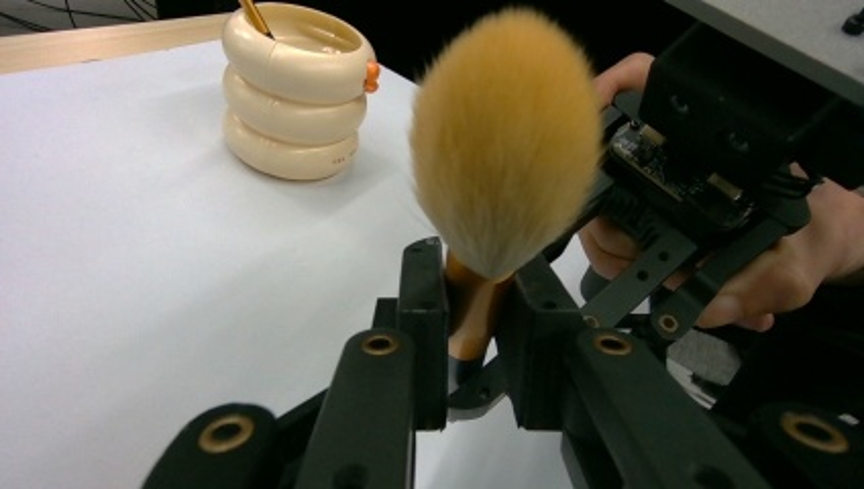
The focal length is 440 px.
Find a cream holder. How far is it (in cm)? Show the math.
Pixel: (298, 76)
Edge pixels: (223, 90), (371, 90)
Size in pixels = 371 - 223 = 148 px
True size ≈ 10.1 cm
Depth = focal length · true size / size in pixels = 440 · 10.1 / 148 = 30.0 cm
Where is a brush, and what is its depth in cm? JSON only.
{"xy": [506, 133], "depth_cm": 6.0}
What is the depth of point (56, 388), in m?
0.193
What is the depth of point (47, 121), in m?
0.303
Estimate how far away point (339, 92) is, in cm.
29.4
